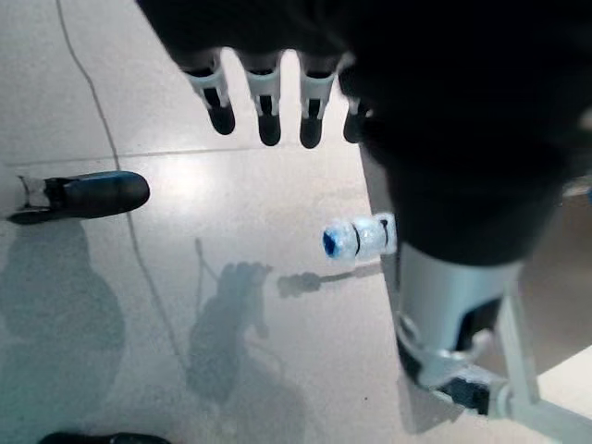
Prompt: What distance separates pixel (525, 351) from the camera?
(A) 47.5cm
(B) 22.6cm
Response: (A) 47.5cm

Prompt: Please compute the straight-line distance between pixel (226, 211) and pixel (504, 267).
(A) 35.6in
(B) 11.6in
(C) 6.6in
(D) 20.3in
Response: (D) 20.3in

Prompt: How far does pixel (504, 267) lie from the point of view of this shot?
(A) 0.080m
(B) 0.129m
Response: (A) 0.080m

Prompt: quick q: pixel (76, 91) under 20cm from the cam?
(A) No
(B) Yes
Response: (A) No

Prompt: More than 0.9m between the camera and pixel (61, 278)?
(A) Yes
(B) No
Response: (B) No

